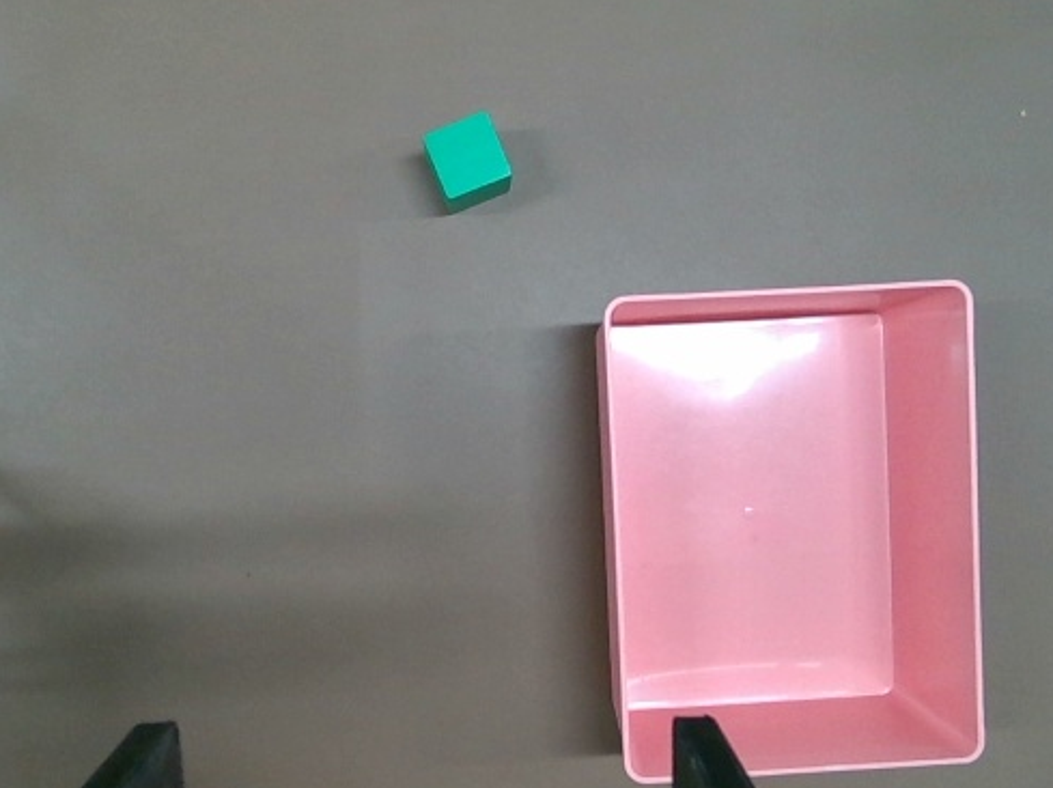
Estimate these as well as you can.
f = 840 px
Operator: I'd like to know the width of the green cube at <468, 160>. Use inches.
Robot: 2.1 inches or so.
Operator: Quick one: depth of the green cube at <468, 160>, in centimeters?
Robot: About 58.6 centimeters from the camera.
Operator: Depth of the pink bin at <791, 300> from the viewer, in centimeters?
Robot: I'd say 57.4 centimeters.
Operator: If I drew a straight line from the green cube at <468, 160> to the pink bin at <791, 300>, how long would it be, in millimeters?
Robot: They're about 245 millimeters apart.
